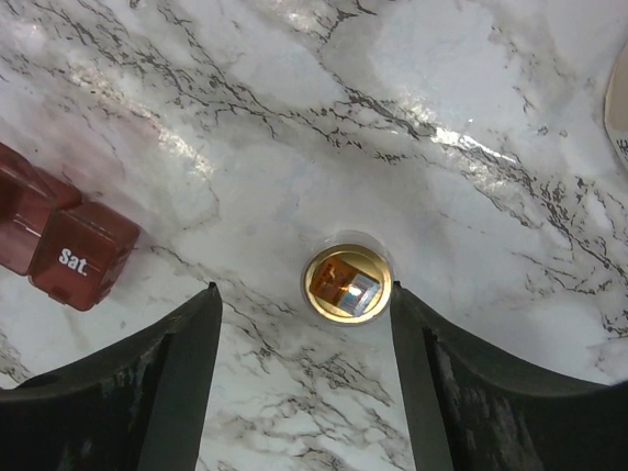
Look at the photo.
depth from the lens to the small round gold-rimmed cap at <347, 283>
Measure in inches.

7.0 in.

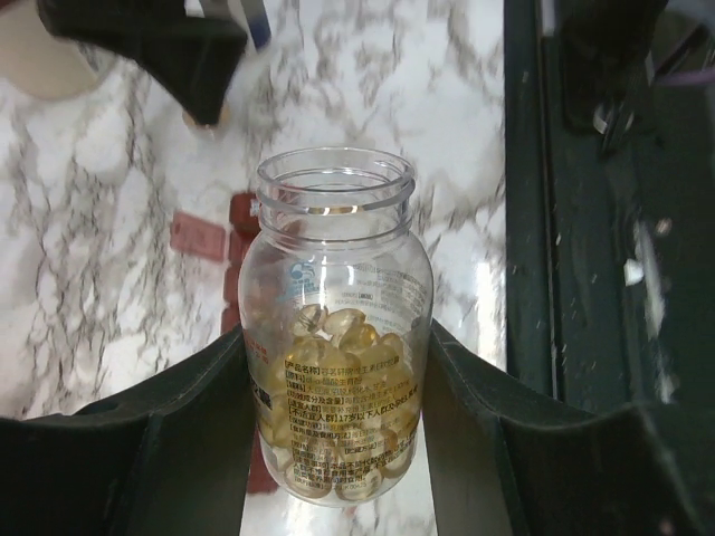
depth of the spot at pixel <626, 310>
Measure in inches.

11.7 in.

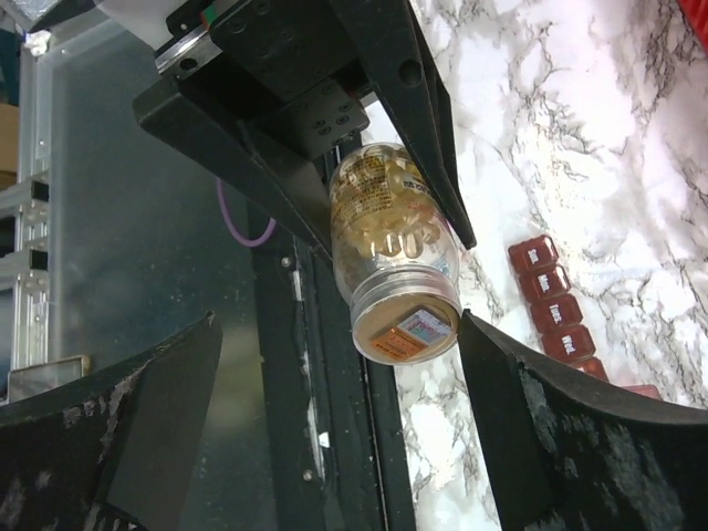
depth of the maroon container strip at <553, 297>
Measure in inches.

15.2 in.

